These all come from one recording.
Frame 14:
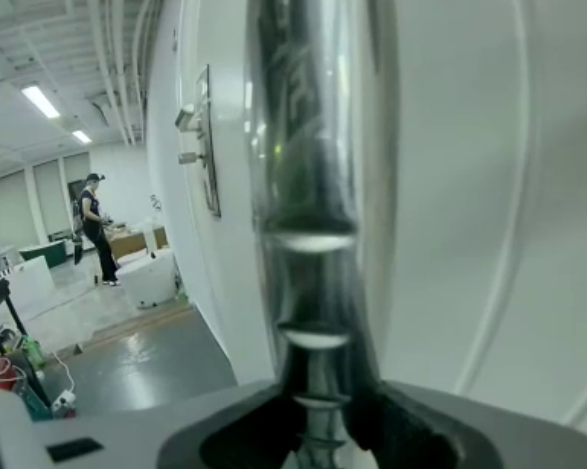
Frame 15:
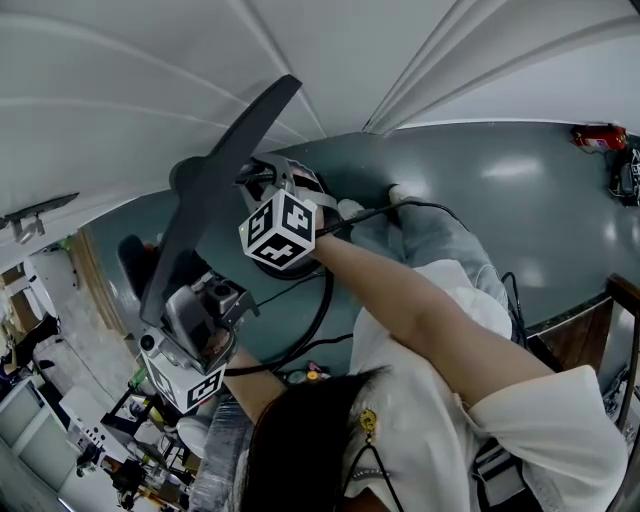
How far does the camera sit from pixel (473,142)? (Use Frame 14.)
around 9.4 centimeters
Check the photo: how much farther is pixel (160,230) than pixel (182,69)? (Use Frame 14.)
around 254.7 centimeters
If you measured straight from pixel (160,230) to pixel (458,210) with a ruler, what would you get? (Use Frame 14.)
around 354.5 centimeters
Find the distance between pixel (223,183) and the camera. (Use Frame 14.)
around 43.9 centimeters
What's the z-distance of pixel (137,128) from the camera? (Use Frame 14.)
around 411.1 centimeters
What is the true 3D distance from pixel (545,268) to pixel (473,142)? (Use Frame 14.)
around 7.5 centimeters
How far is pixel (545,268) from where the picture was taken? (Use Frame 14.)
around 7.1 centimeters
